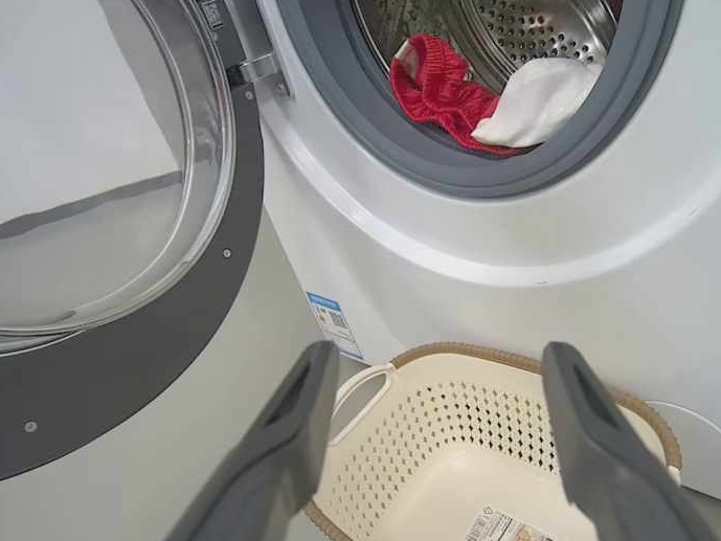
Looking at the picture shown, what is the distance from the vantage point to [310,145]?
1.758 feet

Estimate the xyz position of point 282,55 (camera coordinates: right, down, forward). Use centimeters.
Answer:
(-7.3, -19.9, 48.9)

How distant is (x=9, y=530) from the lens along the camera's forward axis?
0.68m

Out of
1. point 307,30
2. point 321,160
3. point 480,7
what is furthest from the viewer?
point 480,7

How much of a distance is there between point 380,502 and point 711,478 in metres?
0.31

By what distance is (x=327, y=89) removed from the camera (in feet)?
1.56

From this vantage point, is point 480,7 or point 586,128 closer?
point 586,128

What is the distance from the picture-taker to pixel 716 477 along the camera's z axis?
0.40 m

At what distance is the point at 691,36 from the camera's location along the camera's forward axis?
0.26 m

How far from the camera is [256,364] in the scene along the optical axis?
809 mm

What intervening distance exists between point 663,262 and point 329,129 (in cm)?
32.4

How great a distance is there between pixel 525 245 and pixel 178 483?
0.52m

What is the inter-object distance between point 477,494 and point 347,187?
34.3 cm

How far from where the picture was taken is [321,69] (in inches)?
18.41

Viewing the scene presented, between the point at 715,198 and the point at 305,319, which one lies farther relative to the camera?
the point at 305,319

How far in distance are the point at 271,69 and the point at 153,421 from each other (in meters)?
0.53

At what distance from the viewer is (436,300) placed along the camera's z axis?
0.52m

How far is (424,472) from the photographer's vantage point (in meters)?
0.56

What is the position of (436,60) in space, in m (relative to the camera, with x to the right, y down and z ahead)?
(0.068, -0.190, 0.459)

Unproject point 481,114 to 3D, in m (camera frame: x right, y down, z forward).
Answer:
(0.110, -0.142, 0.461)

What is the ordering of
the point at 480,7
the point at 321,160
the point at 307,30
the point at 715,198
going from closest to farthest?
1. the point at 715,198
2. the point at 307,30
3. the point at 321,160
4. the point at 480,7

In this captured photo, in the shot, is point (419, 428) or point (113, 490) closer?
point (419, 428)

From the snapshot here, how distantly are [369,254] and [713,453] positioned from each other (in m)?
0.36
